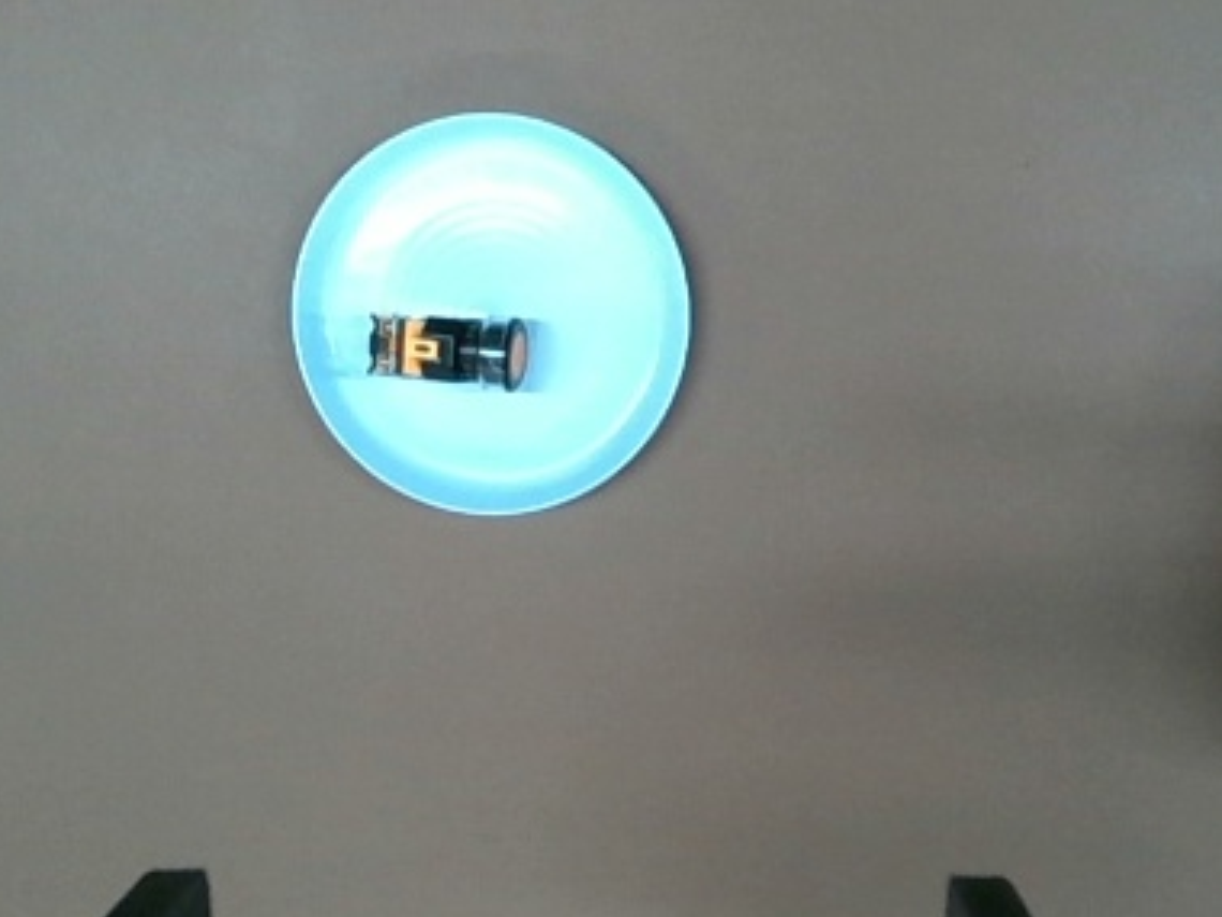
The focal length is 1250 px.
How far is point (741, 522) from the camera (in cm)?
60.8
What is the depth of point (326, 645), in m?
0.623
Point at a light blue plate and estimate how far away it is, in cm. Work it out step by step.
Location: (493, 217)
Edges: (490, 114), (490, 513)
Size in the image = 513 - 114 = 399 px
Real size ≈ 18.5 cm
Distance = focal length · real size / size in the image = 1250 · 18.5 / 399 = 58.0 cm
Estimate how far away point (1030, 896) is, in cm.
63.1
